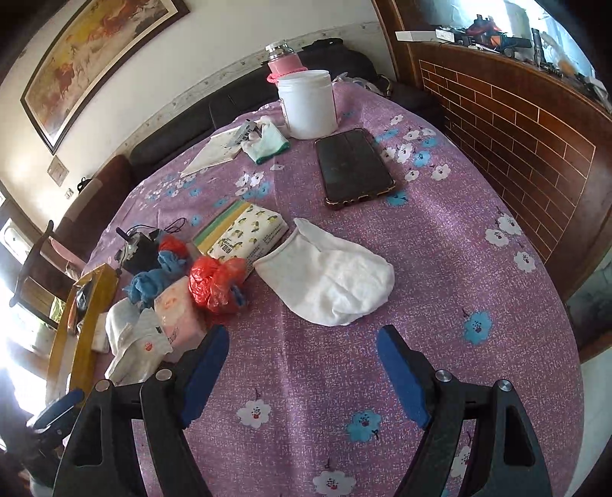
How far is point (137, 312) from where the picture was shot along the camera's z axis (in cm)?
22.0

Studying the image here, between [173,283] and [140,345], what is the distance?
90 millimetres

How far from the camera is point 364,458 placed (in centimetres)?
10.1

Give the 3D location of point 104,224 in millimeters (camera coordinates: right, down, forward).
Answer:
(-1373, -273, 1180)

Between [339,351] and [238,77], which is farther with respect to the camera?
[238,77]

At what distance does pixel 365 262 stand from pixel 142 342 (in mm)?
202

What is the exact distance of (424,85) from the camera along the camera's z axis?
81.3 centimetres

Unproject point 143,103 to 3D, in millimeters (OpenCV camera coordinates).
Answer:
(-1215, -1229, 1159)

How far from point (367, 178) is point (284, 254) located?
0.12m

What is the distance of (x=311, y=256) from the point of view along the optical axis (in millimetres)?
194

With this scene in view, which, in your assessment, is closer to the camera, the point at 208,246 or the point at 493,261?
the point at 493,261

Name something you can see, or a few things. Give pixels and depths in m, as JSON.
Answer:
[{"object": "white sock", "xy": [333, 283], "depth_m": 0.159}, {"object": "red plastic bag", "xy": [214, 283], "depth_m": 0.185}]

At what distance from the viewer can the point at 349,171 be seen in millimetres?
247

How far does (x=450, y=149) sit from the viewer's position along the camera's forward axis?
7.38 inches

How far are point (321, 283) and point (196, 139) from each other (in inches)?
62.31

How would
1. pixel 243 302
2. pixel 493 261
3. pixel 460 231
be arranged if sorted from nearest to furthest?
pixel 493 261 → pixel 460 231 → pixel 243 302

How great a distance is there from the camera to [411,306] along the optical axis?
0.485 feet

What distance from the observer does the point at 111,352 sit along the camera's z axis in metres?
0.24
